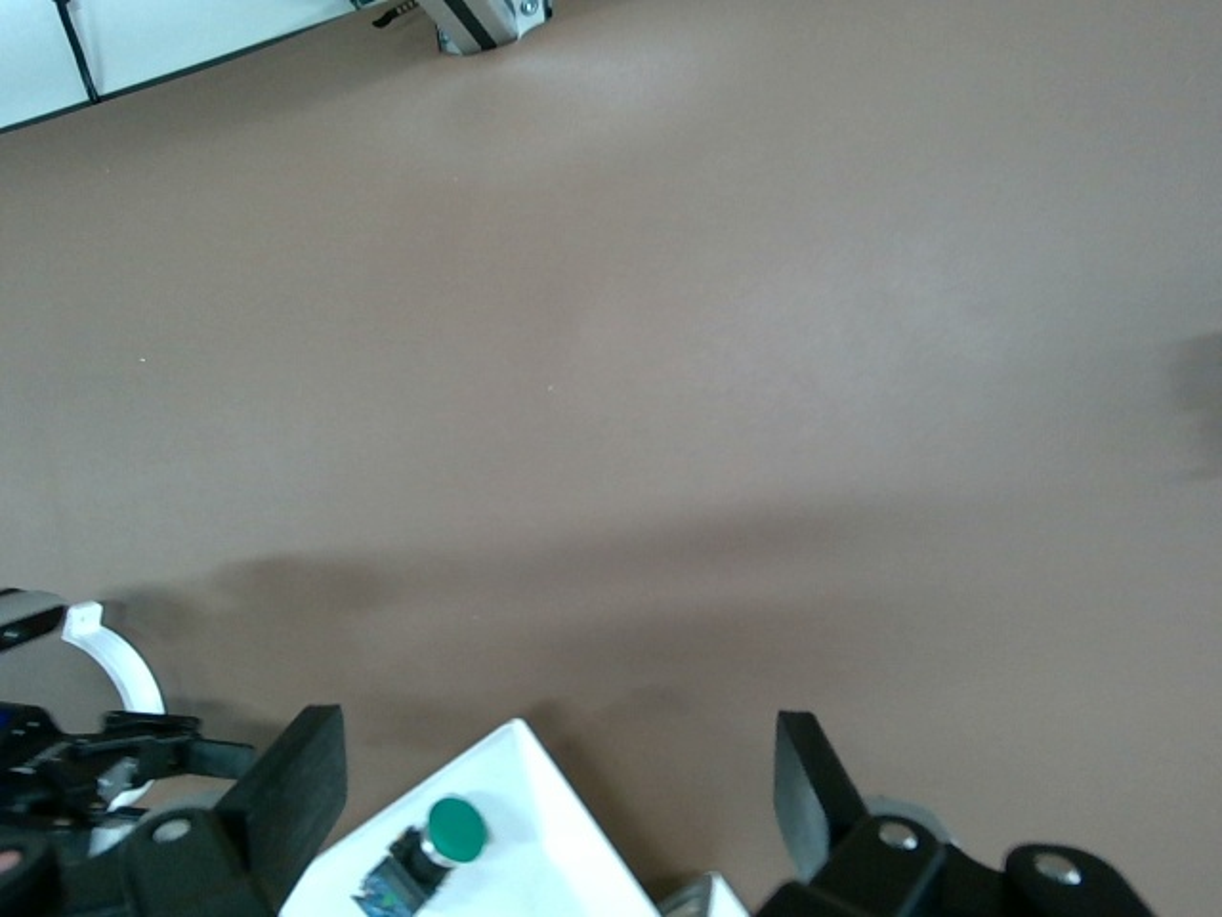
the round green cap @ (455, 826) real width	3.8 cm
